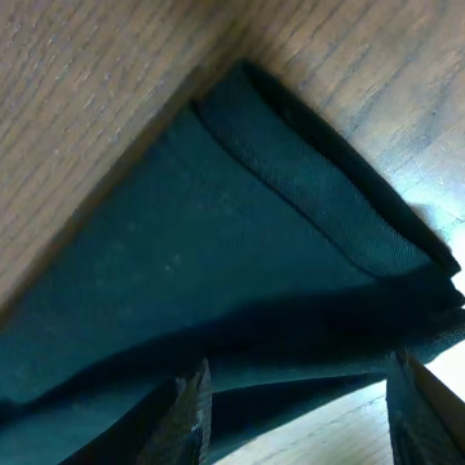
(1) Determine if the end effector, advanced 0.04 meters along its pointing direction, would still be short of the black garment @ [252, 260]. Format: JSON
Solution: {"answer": true}
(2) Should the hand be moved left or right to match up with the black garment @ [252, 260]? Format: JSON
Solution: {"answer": "left"}
